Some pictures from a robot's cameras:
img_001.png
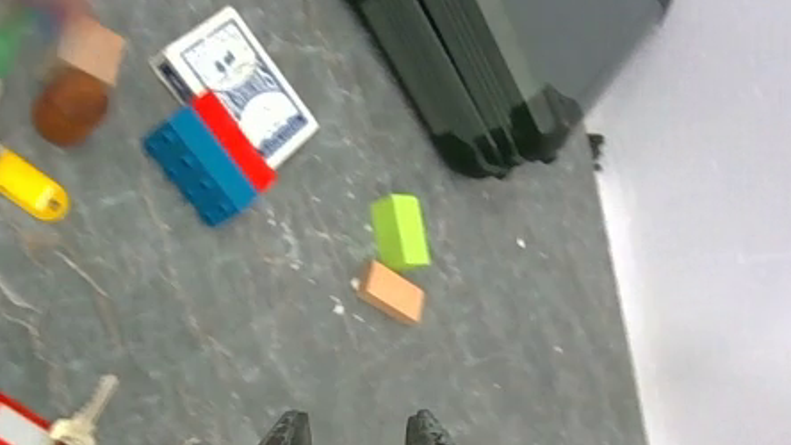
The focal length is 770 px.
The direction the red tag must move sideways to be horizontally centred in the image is right.
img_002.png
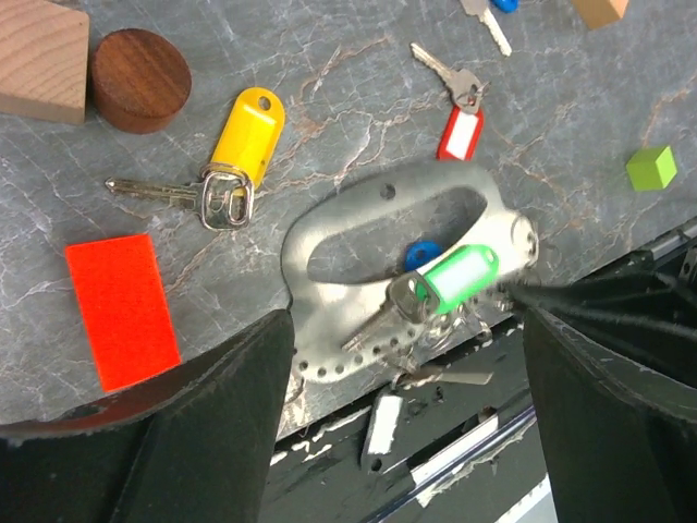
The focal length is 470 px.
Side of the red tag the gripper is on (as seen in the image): left
